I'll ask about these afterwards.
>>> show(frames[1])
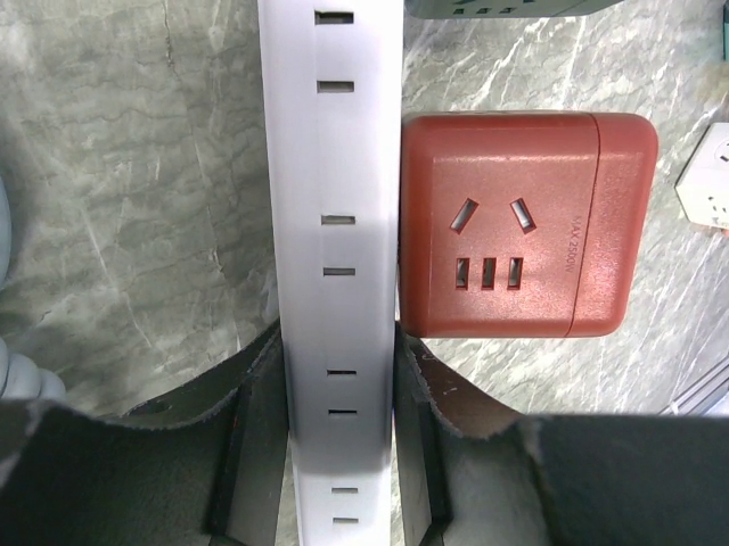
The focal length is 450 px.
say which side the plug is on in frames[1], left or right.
Right
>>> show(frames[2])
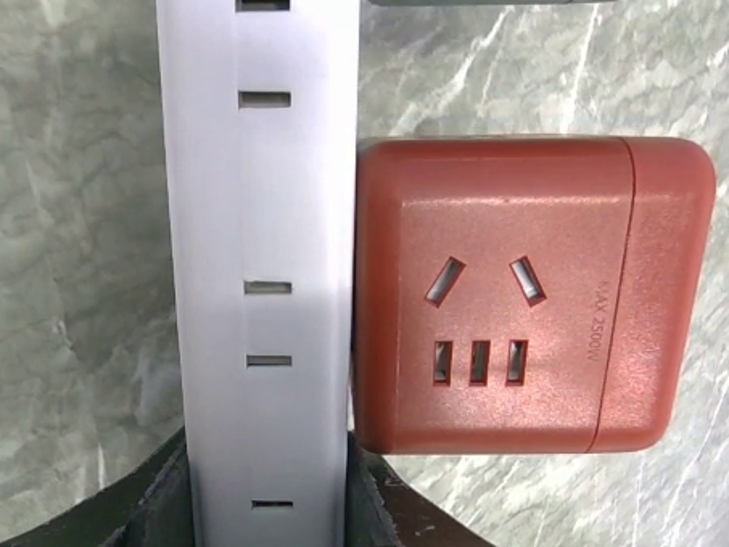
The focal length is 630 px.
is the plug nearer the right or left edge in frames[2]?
Right
